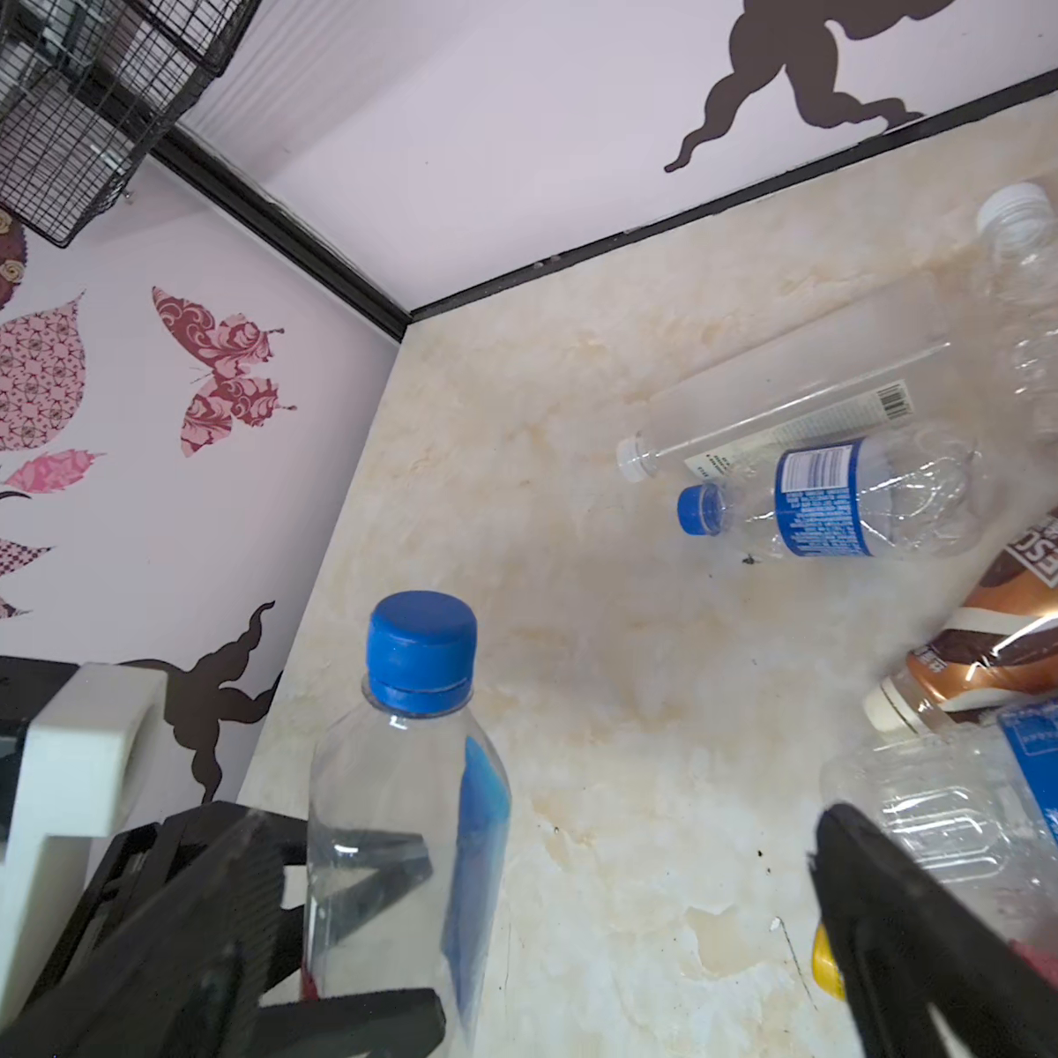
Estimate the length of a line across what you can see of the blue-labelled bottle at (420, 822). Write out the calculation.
Real span ≈ 5.5 cm
Endpoints: (308, 817), (508, 826)
Span in pixels = √((508 − 308)² + (826 − 817)²) = 200 px
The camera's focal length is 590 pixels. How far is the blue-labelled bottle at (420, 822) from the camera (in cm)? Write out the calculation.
Distance from the camera = focal length × real span ÷ span in pixels = 590 × 5.5 ÷ 200 = 16.2 cm
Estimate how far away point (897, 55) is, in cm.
41.2
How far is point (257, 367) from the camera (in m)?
0.74
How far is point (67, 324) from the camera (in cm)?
60.1
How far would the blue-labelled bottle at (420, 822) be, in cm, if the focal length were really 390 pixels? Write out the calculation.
Distance from the camera = focal length × real span ÷ span in pixels = 390 × 5.5 ÷ 200 = 10.7 cm
